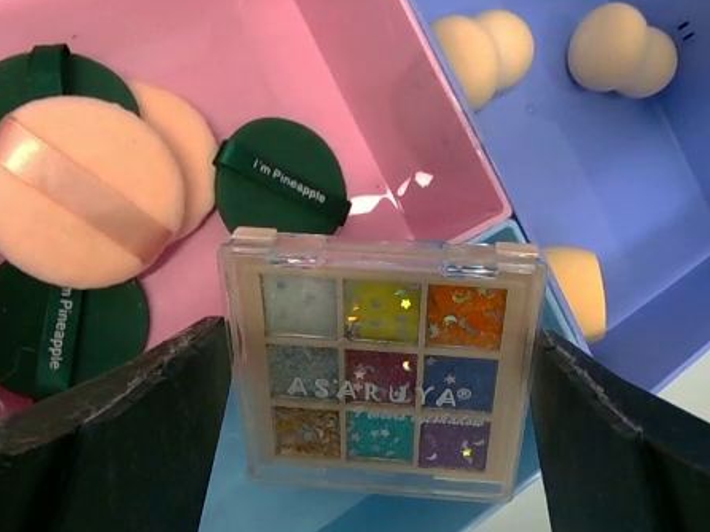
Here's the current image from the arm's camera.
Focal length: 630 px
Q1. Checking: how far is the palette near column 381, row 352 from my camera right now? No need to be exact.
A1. About 14 centimeters.

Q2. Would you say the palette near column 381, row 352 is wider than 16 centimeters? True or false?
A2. False.

